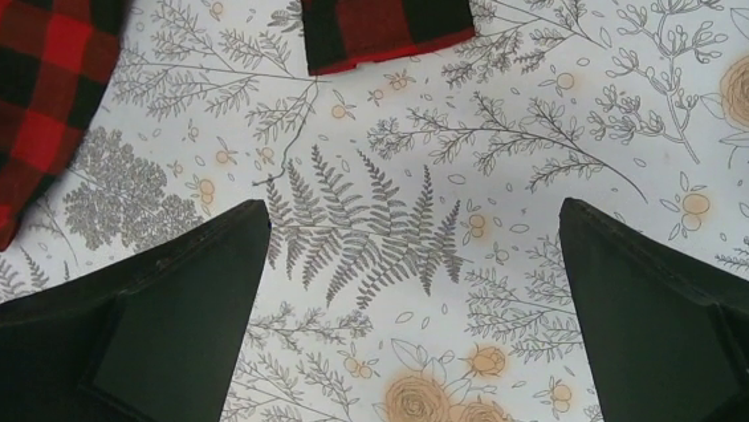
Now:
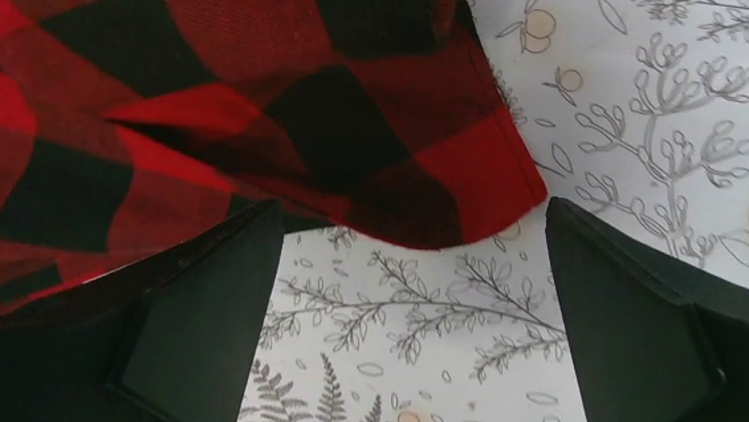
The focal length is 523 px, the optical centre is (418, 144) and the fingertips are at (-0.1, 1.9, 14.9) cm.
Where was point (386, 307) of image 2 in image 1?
[476, 132]
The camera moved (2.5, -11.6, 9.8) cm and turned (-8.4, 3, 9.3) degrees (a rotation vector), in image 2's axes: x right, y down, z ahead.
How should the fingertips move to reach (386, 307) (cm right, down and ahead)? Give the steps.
Match in image 1: (476, 132)
Lens distortion: small
Corrected for the turn = (476, 132) rotated by (8.4, -3, -9.3) degrees = (440, 48)
Shift in y = 48 - 307 = -259 px
Pixels from centre = 48 - 144 = -96 px
Depth = (focal length * move down - pixels from centre * move ahead) / shift = (523 * (-11.6) - (-96) * 9.8) / (-259) = (-6066.8 - (-940.8)) / (-259) = -5126 / (-259) = 19.8 cm
Right of the camera = (x - centre x) * depth / focal length = (386 - 418) * 19.8 / 523 = -1.2 cm
Down from the camera = (y - centre y) * depth / focal length = (307 - 144) * 19.8 / 523 = 6.2 cm
Offset = (right, down, depth) - fingertips = (-1.2, 6.2, 19.8) - (-0.1, 1.9, 14.9) = (-1.1, 4.3, 4.9) cm
Between the fingers? no
